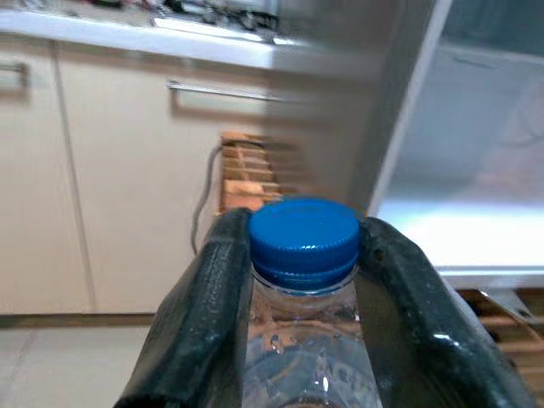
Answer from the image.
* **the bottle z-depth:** 0.078 meters
